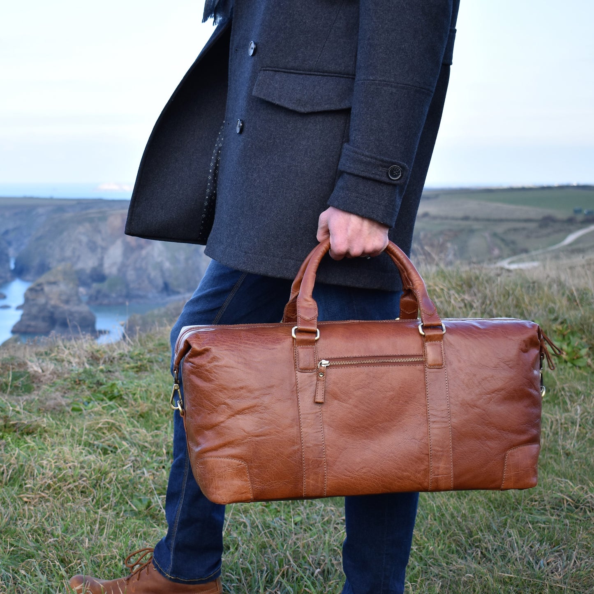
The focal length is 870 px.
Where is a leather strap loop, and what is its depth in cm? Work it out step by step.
Location: (309, 305)
Endpoints: (291, 291), (426, 290)
Span in pixels = √((426 − 291)² + (291 − 290)²) = 135 px
Actual span ≈ 19.9 cm
Distance from the camera = focal length × actual span ÷ span in pixels = 870 × 19.9 ÷ 135 = 128.2 cm
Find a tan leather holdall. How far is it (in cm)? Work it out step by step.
Location: (361, 400)
Endpoints: (174, 406), (539, 394)
Span in pixels = √((539 − 174)² + (406 − 394)²) = 365 px
Actual span ≈ 52.8 cm
Distance from the camera = focal length × actual span ÷ span in pixels = 870 × 52.8 ÷ 365 = 125.9 cm
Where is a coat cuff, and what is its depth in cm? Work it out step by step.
Location: (367, 197)
Endpoints: (333, 189), (399, 206)
Span in pixels = √((399 − 333)² + (206 − 189)²) = 68 px
Actual span ≈ 9.7 cm
Distance from the camera = focal length × actual span ÷ span in pixels = 870 × 9.7 ÷ 68 = 124.1 cm
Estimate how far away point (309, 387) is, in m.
1.238
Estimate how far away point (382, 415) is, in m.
1.251
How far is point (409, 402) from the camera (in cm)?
125.7
